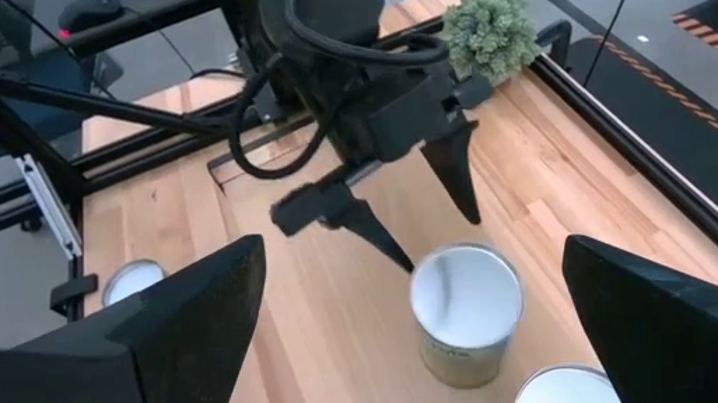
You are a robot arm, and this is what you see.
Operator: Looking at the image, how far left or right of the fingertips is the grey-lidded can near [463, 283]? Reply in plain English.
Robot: The left/right displacement of the grey-lidded can near [463, 283] relative to the tool tip is 4.0 cm right.
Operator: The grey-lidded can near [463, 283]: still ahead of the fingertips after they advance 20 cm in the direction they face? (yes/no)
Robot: No.
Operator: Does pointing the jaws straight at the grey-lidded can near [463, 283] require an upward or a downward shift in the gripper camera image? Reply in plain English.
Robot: Per the wrist feed, pointing the jaws at the grey-lidded can near [463, 283] needs a move down.
